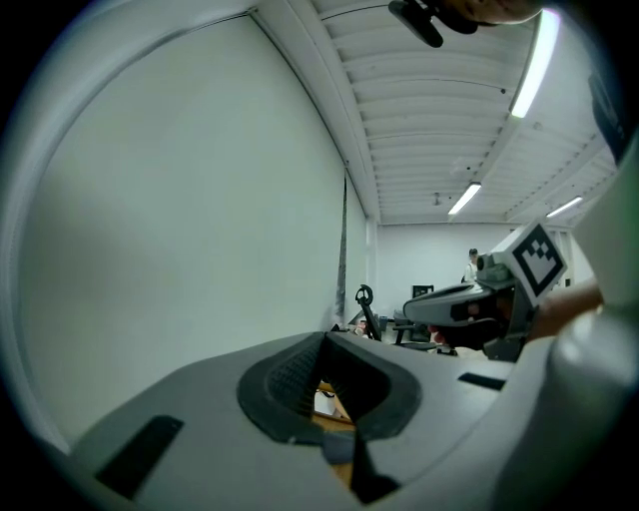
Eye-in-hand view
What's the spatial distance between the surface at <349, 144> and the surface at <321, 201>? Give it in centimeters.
98.5

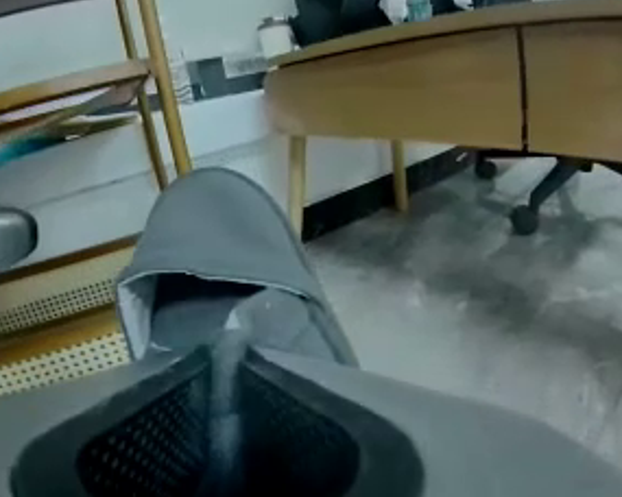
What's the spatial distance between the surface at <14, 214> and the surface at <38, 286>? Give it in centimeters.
56.9

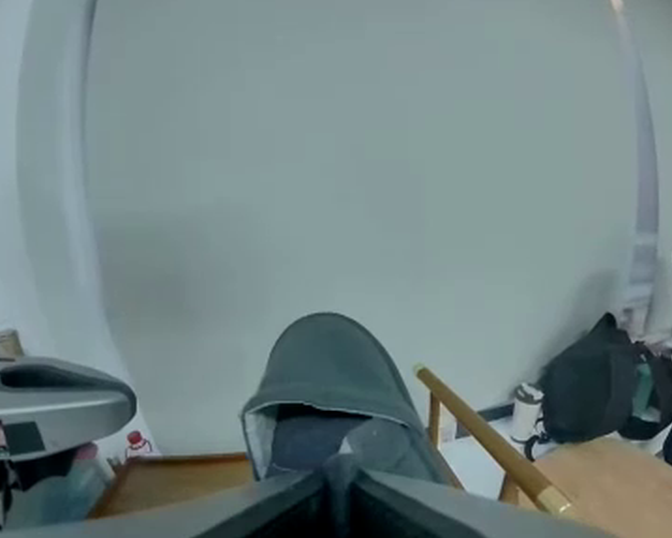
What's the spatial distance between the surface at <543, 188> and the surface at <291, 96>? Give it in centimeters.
70.2

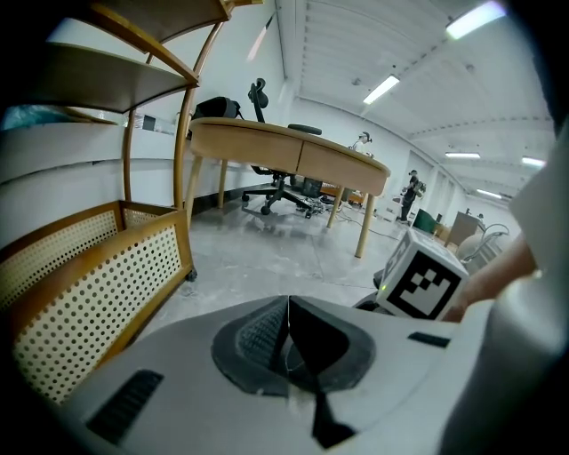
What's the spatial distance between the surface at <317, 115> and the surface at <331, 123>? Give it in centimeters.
43.3

